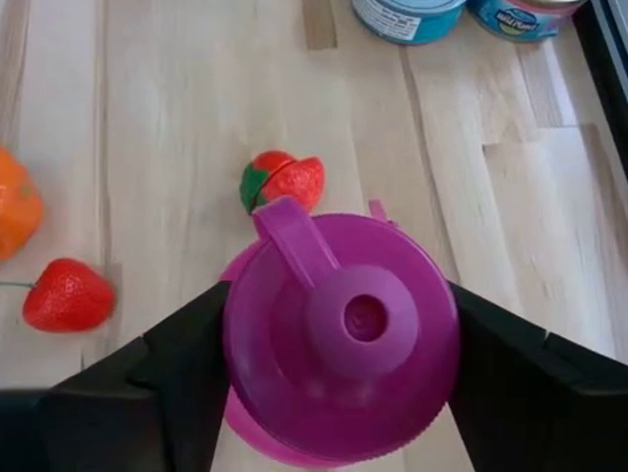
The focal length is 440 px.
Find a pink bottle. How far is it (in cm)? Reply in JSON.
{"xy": [344, 346], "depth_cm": 7.5}
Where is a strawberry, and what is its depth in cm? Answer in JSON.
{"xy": [69, 301], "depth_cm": 22.7}
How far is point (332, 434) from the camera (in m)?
0.080
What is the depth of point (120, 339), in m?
0.251
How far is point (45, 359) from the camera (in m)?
0.246
